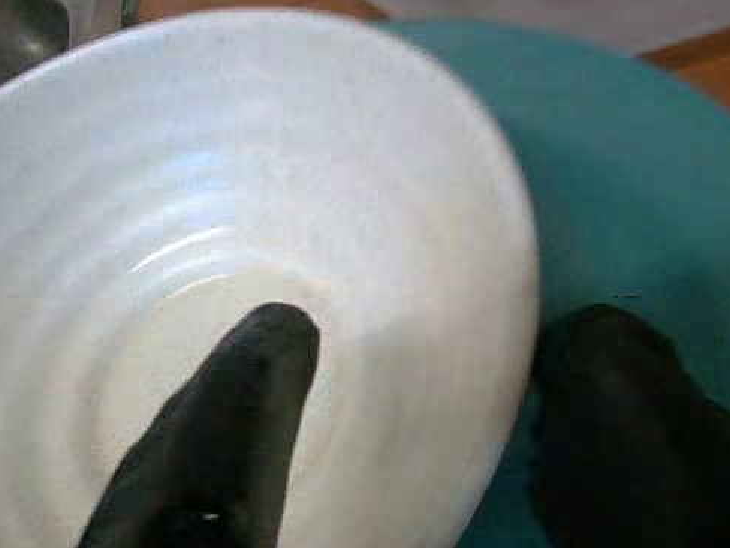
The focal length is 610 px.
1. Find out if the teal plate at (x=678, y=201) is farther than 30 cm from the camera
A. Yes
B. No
B
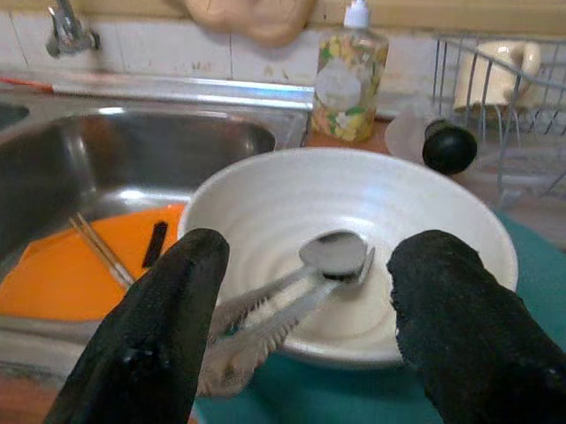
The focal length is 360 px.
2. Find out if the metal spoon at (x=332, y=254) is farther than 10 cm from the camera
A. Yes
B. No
A
